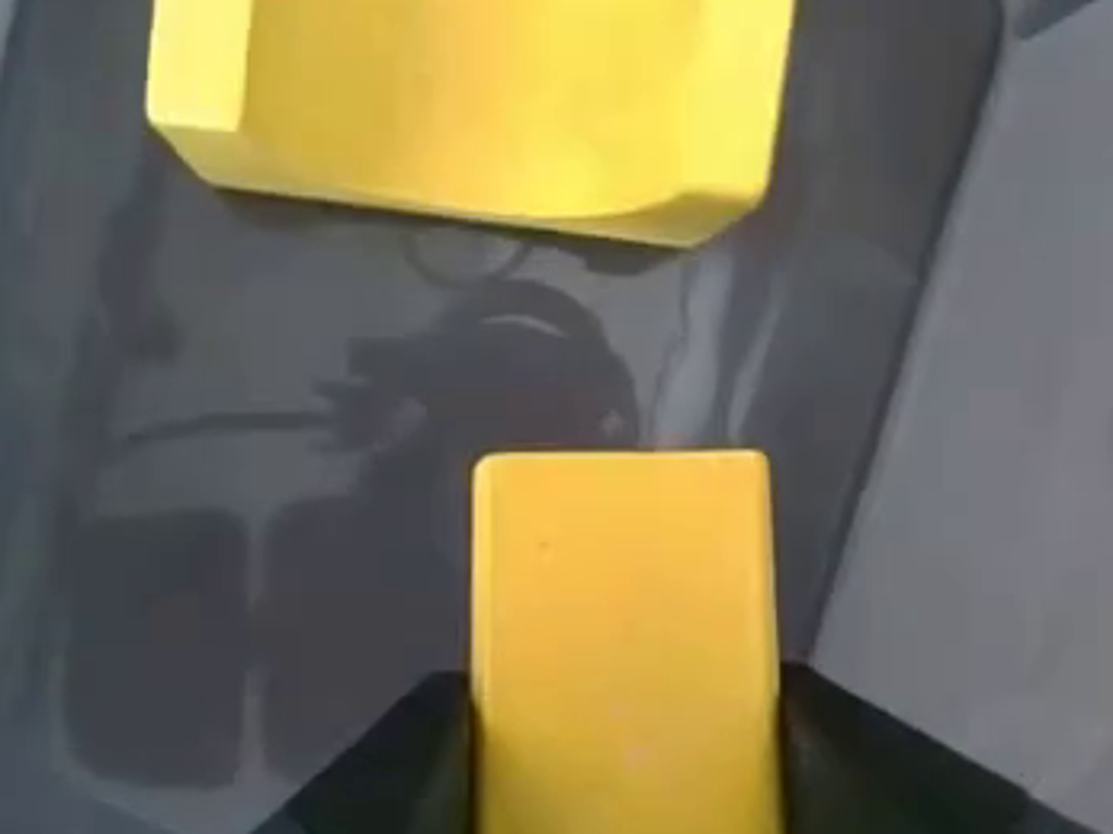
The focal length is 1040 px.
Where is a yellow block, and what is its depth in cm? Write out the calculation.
Location: (553, 104)
Endpoints: (149, 110), (777, 110)
Apparent size = 777 - 149 = 628 px
Real size ~ 6.5 cm
Distance from the camera = focal length * real size / apparent size = 1040 * 6.5 / 628 = 10.8 cm
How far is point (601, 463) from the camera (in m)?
0.099
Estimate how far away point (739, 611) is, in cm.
9.5
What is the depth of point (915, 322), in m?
0.140
